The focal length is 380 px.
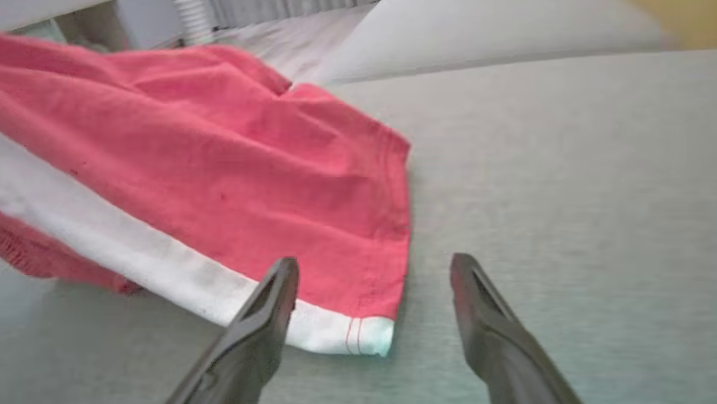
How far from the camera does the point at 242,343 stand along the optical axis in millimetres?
78

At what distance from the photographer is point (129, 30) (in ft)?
8.15

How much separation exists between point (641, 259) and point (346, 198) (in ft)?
0.44

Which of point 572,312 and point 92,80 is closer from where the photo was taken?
point 572,312

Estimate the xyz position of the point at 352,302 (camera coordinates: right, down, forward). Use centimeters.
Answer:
(-0.3, 4.3, 15.9)

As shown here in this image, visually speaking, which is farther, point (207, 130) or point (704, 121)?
point (704, 121)

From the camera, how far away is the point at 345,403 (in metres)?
0.14

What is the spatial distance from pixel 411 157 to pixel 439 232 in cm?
7.4

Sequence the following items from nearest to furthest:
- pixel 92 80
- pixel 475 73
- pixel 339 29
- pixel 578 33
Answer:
1. pixel 92 80
2. pixel 475 73
3. pixel 578 33
4. pixel 339 29

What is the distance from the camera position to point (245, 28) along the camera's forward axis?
3.75 meters

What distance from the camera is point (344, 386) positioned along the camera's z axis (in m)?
0.14

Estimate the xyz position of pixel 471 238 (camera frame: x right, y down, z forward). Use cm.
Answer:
(5.6, 1.8, 18.5)

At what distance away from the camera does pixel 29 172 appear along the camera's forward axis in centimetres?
17.8

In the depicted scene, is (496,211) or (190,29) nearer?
(496,211)

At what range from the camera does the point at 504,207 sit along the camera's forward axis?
196 millimetres

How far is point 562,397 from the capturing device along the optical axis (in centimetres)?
6.1

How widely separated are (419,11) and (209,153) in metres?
0.69

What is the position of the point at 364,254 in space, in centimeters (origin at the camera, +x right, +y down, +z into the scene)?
(0.3, 2.5, 17.6)

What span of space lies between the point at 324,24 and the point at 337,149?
3179 millimetres

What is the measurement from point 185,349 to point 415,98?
0.868ft

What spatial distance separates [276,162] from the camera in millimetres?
190

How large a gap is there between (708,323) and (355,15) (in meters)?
3.40

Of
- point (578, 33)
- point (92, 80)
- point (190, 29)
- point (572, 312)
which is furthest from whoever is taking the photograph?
point (190, 29)
